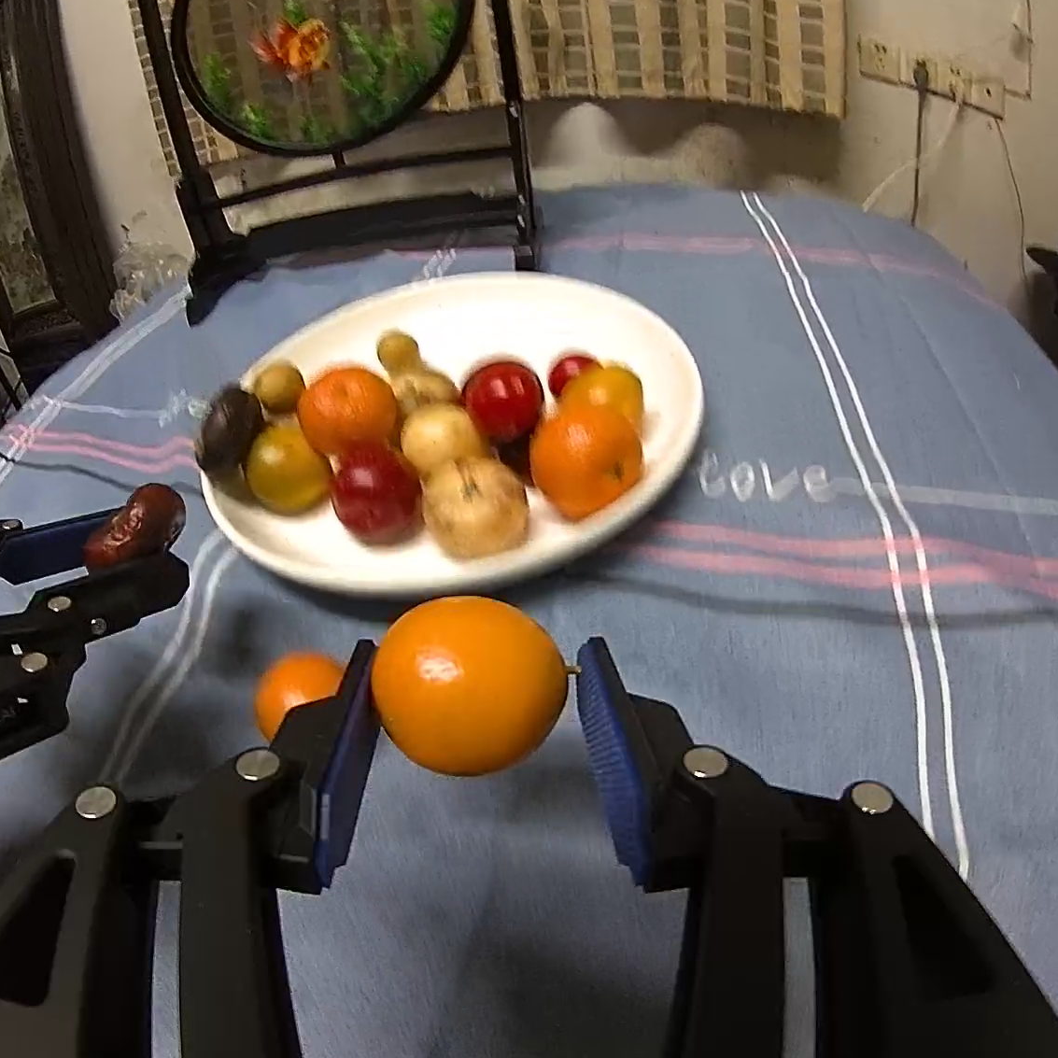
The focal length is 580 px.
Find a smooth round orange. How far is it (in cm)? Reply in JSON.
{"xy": [469, 677], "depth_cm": 9.6}
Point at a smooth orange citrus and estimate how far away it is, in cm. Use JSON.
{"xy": [303, 677], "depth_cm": 17.5}
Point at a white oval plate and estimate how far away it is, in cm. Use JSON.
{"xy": [463, 319], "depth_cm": 36.8}
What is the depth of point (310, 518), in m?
0.266
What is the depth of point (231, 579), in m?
0.248
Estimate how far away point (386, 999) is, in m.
0.121
